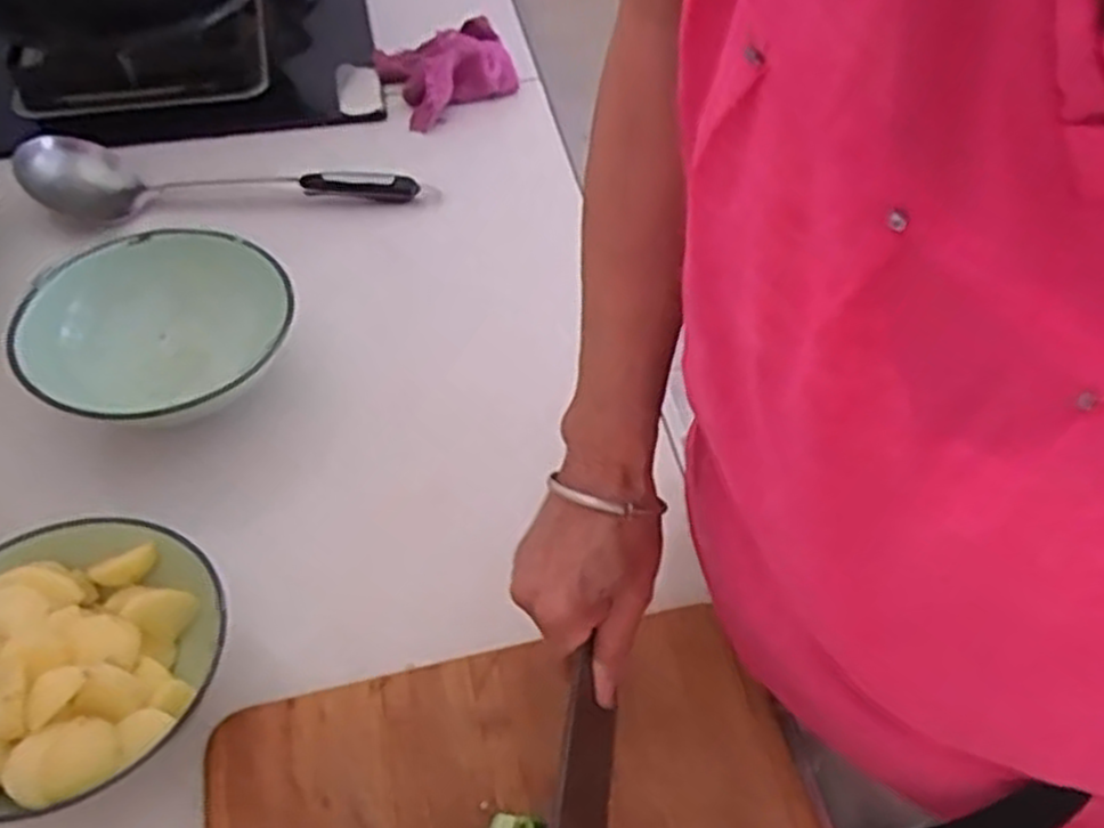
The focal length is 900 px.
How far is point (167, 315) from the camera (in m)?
0.624
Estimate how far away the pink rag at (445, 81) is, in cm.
91.0
